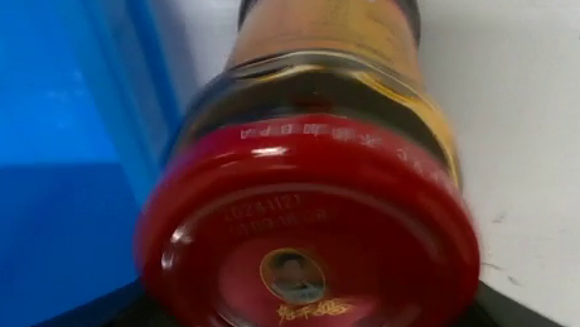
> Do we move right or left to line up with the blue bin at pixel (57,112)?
Left, I think.
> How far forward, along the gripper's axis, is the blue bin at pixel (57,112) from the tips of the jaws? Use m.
It's 0.088 metres.
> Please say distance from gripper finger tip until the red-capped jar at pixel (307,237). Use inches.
Close to 2.5 inches.
